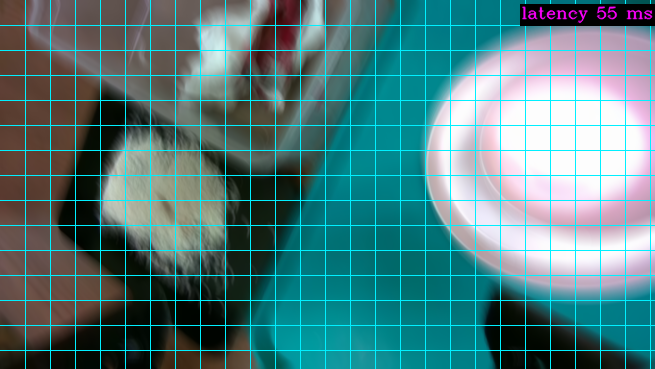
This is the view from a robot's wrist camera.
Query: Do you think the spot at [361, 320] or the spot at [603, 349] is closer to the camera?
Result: The spot at [603, 349].
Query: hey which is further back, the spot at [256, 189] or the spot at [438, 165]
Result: The spot at [256, 189].
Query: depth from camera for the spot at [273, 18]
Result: About 292 mm.
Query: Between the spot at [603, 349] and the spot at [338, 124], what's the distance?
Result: About 249 mm.
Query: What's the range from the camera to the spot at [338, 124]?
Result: About 293 mm.
